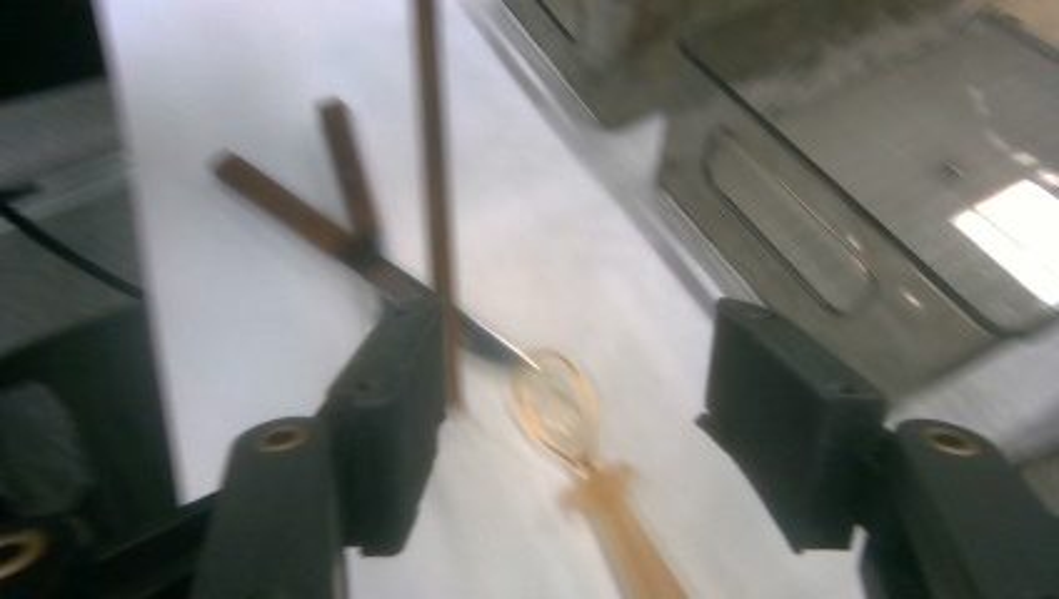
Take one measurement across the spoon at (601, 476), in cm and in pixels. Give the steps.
True span ≈ 2.5 cm
Edges: (567, 494), (625, 465)
Span in the image = √((625 − 567)² + (494 − 465)²) = 65 px
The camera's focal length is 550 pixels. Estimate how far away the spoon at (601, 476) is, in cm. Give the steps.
Depth = focal length × true span ÷ span in the image = 550 × 2.5 ÷ 65 = 21.2 cm
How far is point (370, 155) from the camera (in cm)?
29.2
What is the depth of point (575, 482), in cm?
20.4
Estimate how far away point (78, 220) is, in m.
1.127
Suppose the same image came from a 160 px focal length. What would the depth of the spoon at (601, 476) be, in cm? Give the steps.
Depth = focal length × true span ÷ span in the image = 160 × 2.5 ÷ 65 = 6.2 cm
